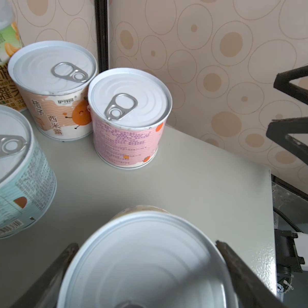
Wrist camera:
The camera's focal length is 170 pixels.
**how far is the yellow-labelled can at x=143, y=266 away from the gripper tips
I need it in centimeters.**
2 centimeters

